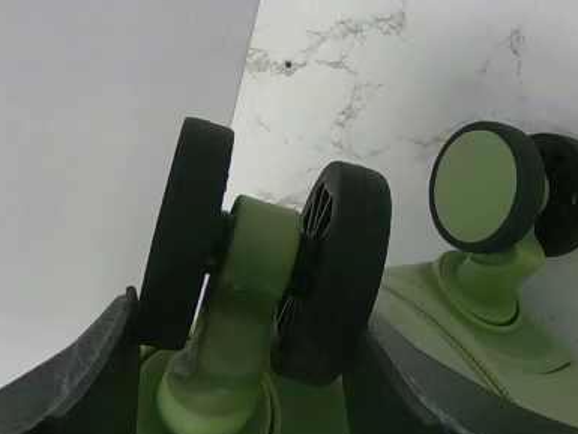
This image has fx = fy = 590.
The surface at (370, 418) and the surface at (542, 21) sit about 22.6cm from each other.
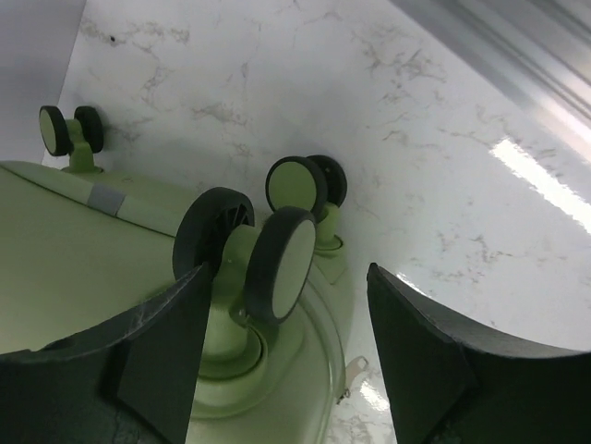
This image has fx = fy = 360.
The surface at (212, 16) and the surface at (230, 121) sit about 9.4cm from each other.
